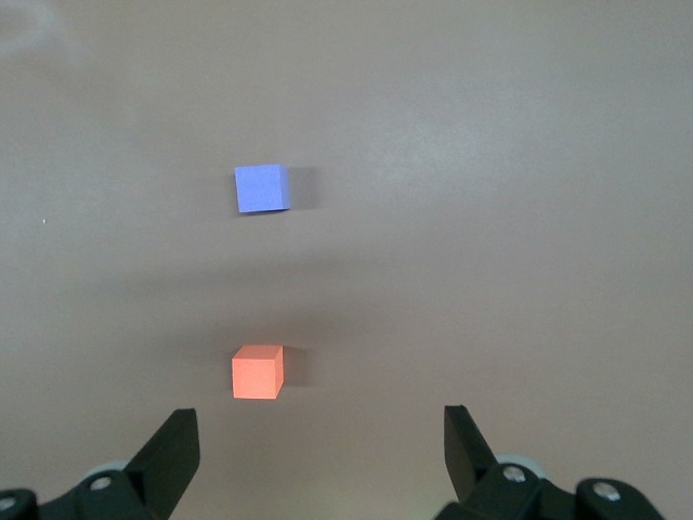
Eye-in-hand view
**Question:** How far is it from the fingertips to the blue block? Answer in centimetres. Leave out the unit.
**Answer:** 43.2

